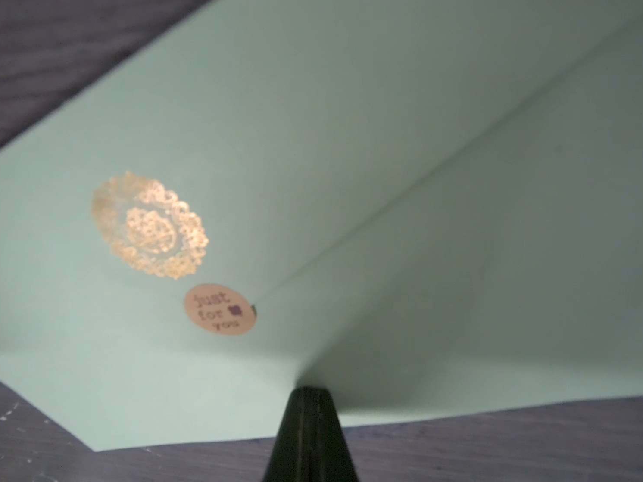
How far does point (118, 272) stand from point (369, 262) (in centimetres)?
6.6

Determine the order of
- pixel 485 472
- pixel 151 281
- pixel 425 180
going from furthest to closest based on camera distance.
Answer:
pixel 485 472 > pixel 151 281 > pixel 425 180

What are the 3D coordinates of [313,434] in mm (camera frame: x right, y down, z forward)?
(-2, 48, 77)

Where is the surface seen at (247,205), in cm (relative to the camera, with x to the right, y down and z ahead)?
(-1.6, -0.7, 6.3)

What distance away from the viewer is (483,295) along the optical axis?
64 millimetres

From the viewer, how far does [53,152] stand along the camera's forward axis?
0.213 ft

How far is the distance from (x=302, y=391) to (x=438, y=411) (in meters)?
0.04

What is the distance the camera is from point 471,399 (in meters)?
0.08

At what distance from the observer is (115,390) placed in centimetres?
10.8

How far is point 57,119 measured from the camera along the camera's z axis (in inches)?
2.42

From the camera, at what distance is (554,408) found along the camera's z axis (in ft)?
0.26

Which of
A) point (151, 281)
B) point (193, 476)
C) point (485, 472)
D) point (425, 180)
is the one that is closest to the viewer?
point (425, 180)

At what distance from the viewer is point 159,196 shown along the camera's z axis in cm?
6.5

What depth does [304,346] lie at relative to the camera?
0.08 metres

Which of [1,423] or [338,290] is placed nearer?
[338,290]

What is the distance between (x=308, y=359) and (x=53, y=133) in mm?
79

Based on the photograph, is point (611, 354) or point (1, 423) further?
point (1, 423)

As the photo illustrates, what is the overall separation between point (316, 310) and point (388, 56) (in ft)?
0.17

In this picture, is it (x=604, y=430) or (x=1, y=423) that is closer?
(x=604, y=430)

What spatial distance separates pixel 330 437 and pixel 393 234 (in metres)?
0.05

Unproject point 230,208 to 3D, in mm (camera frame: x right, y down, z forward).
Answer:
(-20, -7, 64)

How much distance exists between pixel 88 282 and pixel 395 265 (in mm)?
83

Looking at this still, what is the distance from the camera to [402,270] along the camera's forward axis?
0.06 metres
